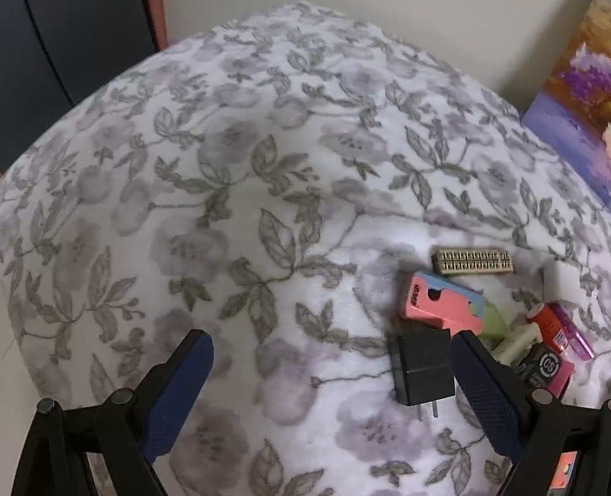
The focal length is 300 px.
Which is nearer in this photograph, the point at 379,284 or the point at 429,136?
the point at 379,284

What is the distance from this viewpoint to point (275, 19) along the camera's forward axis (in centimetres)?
43.4

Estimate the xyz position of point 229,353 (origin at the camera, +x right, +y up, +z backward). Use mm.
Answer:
(-57, -77, -210)

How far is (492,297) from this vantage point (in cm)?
23.3

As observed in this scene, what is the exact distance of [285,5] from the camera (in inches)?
18.63

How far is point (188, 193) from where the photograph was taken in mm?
267

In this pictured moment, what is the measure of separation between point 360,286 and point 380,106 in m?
0.23

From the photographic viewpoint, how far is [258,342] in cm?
21.4

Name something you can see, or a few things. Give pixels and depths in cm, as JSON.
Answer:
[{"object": "black plug adapter", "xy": [422, 369], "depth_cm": 18.2}, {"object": "floral blanket", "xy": [232, 181], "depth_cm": 27.3}, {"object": "beige comb-like strip", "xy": [472, 261], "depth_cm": 23.2}]

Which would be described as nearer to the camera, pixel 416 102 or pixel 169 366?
pixel 169 366

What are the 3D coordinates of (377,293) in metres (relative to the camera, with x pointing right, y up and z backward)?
(0.056, -0.036, -0.232)

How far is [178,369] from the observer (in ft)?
0.27

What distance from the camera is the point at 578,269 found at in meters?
0.23

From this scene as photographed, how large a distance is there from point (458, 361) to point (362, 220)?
0.556 ft

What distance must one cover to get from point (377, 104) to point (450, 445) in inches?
14.26

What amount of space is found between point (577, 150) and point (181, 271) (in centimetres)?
52.8

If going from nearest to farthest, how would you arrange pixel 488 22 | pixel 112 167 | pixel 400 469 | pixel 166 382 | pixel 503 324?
pixel 166 382
pixel 400 469
pixel 503 324
pixel 112 167
pixel 488 22

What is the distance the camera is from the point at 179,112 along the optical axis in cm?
31.6
